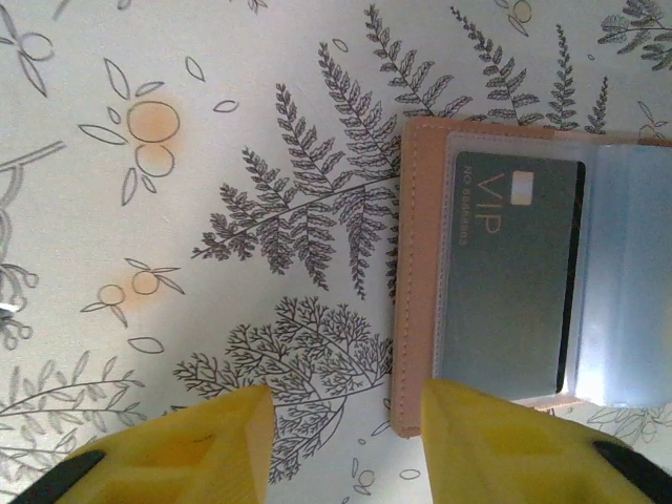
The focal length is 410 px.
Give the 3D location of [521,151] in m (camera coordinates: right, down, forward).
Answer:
(0.062, -0.034, 0.139)

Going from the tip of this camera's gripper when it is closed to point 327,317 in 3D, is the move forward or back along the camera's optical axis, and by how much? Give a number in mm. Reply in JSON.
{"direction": "forward", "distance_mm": 35}

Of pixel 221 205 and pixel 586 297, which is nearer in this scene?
pixel 221 205

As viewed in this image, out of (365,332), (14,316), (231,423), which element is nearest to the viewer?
(231,423)

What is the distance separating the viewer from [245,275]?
0.120 m

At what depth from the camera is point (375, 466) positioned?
0.140m

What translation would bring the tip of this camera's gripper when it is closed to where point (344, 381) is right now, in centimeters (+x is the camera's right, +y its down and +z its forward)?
(0.0, 0.8, 3.9)

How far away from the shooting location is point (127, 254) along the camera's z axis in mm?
110

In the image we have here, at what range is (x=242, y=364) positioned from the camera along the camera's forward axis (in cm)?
12.2

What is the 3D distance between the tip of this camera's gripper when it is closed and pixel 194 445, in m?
0.035

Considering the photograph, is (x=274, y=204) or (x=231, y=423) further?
(x=274, y=204)

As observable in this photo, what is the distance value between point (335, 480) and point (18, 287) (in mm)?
110

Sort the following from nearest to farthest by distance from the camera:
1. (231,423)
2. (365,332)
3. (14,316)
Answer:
(231,423), (14,316), (365,332)

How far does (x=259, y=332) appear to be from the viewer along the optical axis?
0.403 ft

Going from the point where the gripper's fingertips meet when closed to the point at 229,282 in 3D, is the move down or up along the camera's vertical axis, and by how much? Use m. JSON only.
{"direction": "up", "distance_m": 0.026}

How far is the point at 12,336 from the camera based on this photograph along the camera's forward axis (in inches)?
4.08

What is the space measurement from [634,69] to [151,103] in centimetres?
17.4

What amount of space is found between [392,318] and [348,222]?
0.117 feet

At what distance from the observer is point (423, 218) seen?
129 mm

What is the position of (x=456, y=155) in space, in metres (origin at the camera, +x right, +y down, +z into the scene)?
(0.037, -0.031, 0.131)

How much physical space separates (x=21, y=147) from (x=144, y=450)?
0.082 metres

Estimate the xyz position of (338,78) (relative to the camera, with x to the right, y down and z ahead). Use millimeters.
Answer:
(0, -52, 122)

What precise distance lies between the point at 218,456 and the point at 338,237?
0.250ft

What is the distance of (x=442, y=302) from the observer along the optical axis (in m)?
0.134

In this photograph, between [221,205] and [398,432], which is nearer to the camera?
[221,205]

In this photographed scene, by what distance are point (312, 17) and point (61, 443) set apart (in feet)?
0.453

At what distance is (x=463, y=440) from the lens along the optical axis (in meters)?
0.065
